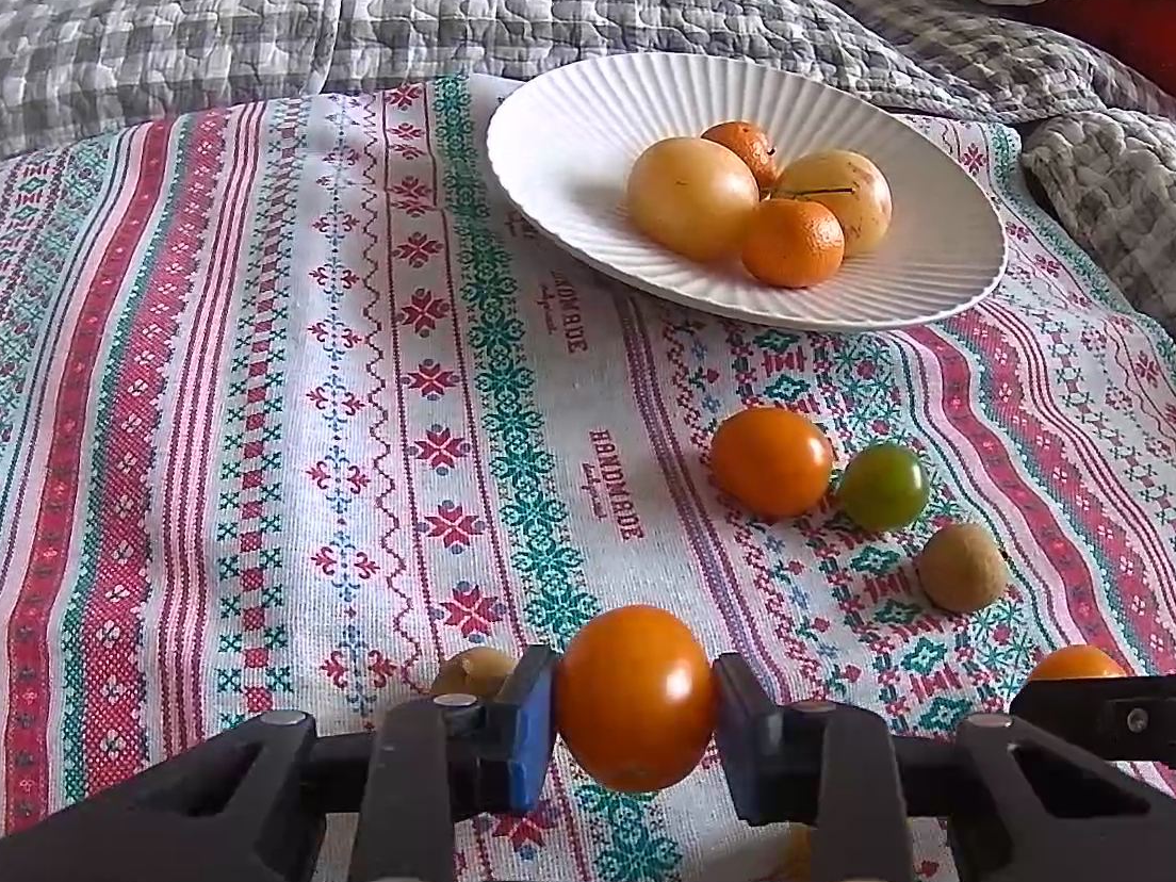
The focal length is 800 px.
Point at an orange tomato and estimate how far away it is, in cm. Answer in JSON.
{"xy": [637, 697], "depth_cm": 13.3}
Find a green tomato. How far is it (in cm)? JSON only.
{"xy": [882, 487], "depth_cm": 22.4}
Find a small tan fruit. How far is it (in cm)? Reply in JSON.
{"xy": [472, 673], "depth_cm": 16.6}
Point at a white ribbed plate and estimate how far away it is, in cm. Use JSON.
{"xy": [573, 151], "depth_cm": 30.5}
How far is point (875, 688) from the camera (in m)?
0.199
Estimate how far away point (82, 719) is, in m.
0.155
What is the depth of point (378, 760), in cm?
8.6
